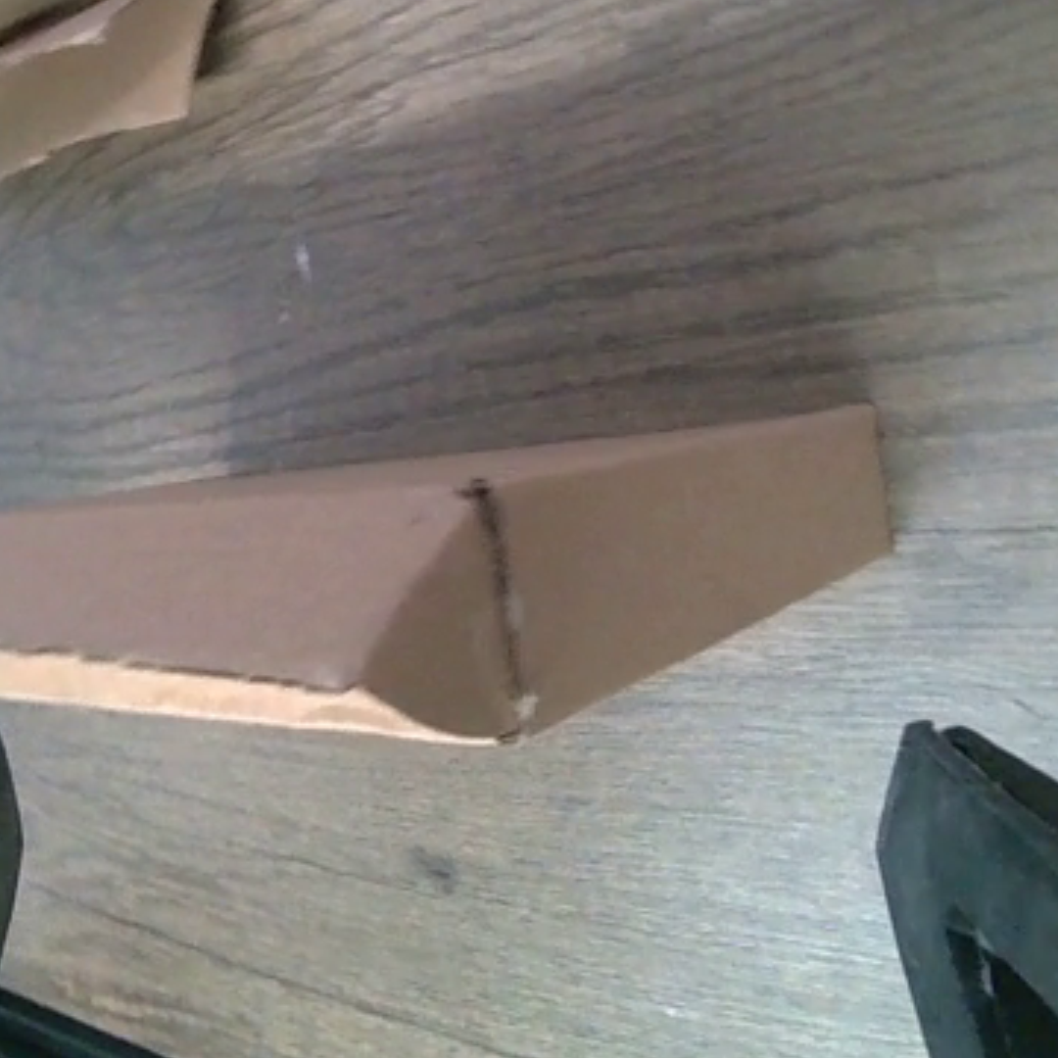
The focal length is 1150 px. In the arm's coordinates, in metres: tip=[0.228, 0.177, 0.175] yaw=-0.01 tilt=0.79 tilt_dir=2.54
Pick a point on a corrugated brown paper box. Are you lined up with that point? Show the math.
Corrugated brown paper box: pixel (459, 595)
Going straight down, the gripper lands at: (994, 543)
Offset right in the picture ~ -0.021 m
Offset up in the picture ~ 0.010 m (measured parallel to the ground, though from here the point appears below the landing spot)
Picture right, in the arm's axes = (cos(yaw), sin(yaw)) = (cos(-0.01), sin(-0.01)) = (1.000, -0.010)
Picture up, in the arm's axes = (-sin(yaw), cos(yaw)) = (0.010, 1.000)
Move = offset right * picture right + offset up * picture up = -0.021 * (1.000, -0.010) + 0.010 * (0.010, 1.000) = (-0.021, 0.010) m
New position = tip + move = (0.228, 0.177) + (-0.021, 0.010) = (0.207, 0.187) m
Distance to move = sqrt((-0.021)**2 + 0.010**2) = 0.023 m
Lined up (within 0.02 m)? 0.023 >= 0.02, so no
